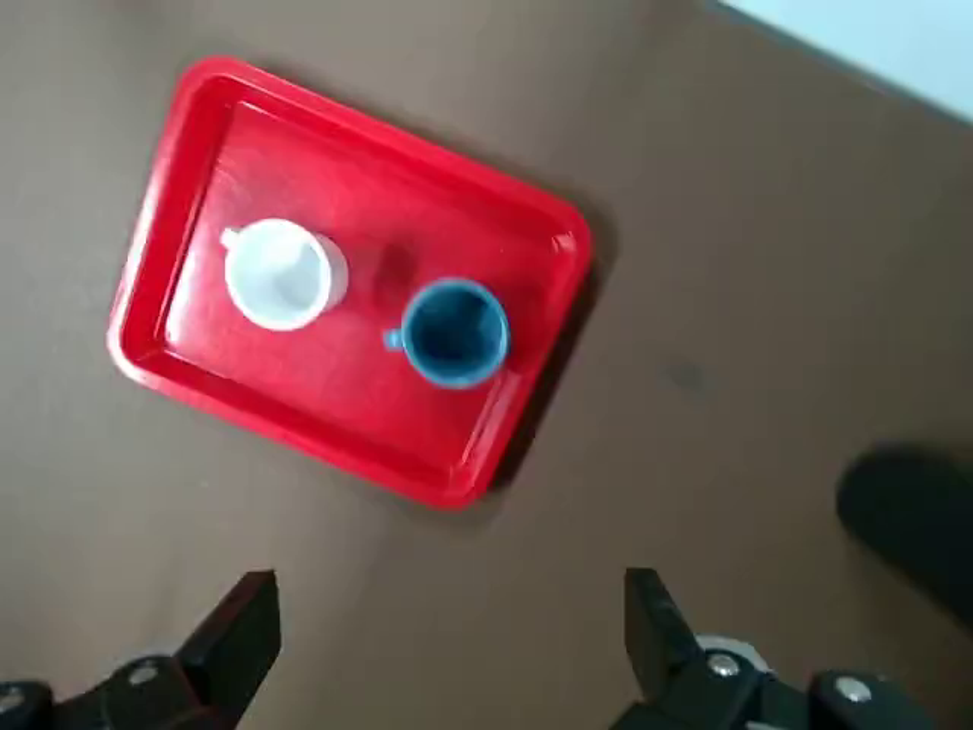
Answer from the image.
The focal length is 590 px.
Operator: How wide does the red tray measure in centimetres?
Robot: 33.1 cm
